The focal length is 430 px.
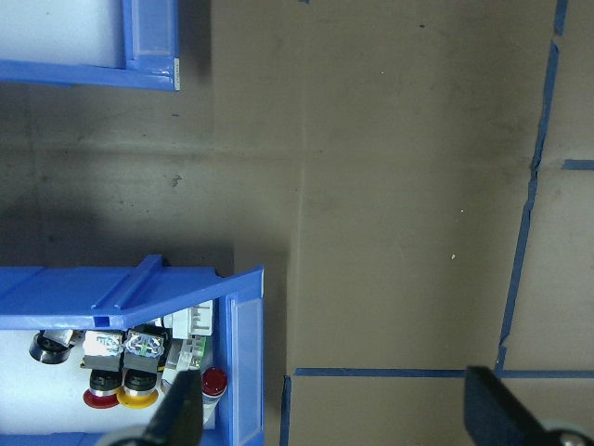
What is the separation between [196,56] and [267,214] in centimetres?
16.1

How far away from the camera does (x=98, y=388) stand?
0.402 m

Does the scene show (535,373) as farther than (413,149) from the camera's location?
Yes

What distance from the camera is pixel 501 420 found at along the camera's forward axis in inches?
4.68

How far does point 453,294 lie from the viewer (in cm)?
46.1

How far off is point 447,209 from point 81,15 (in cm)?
38.0

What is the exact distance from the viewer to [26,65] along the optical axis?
0.912 feet

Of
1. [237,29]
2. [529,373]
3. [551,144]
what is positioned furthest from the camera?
[529,373]

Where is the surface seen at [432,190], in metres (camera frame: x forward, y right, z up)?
(0.431, 0.133, 0.032)

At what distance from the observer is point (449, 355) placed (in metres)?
0.479

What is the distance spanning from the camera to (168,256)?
1.432 feet

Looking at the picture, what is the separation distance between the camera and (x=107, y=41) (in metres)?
0.365

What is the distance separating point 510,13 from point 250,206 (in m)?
0.302

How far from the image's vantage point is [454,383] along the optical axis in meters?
0.489

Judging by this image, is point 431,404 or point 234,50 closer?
point 234,50

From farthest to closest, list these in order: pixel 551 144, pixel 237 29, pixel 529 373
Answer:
pixel 529 373, pixel 551 144, pixel 237 29

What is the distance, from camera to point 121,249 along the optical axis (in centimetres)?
43.2

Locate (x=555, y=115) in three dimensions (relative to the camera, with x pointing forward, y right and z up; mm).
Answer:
(418, 249, 104)

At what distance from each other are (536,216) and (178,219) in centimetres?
36.6

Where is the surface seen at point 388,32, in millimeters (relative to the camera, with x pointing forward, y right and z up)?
(392, 80, 174)

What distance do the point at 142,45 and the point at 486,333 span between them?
442 mm

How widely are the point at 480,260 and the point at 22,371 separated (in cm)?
48.8

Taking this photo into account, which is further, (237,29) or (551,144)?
(551,144)
